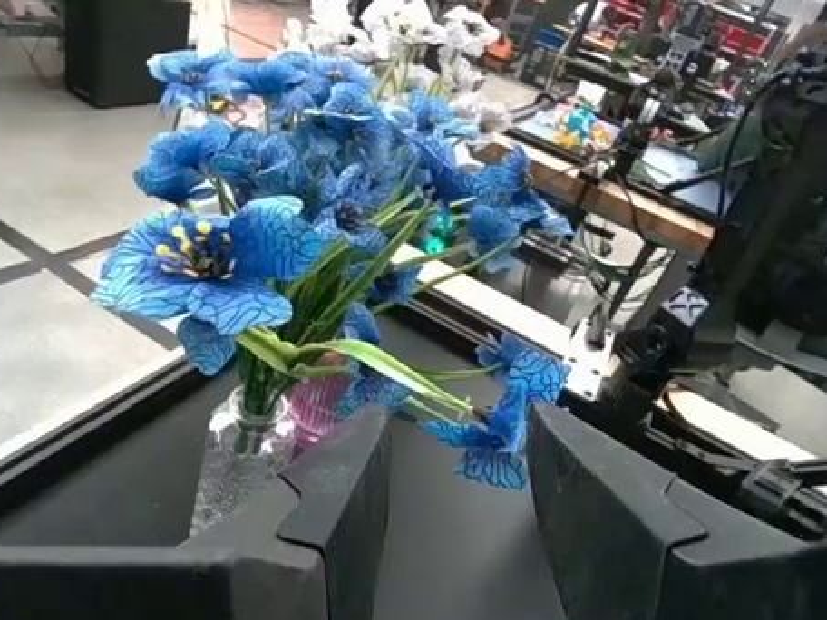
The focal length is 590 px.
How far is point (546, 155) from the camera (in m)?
1.744
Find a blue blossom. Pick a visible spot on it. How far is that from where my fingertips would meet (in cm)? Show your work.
Where the fingertips would meet: at (466, 433), depth ≈ 11.0 cm
Blue blossom: at (193, 263), depth ≈ 9.7 cm
Ahead = object depth − fingertip depth = 9.7 − 11.0 = -1.3 cm
Right of the fingertips ≈ -4.6 cm
Down from the fingertips ≈ -3.0 cm
Distance = √(ahead² + right² + down²) = √((-1.3)² + (-4.6)² + (-3.0)²) = 5.6 cm
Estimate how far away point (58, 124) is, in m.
2.903
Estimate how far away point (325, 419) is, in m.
0.508
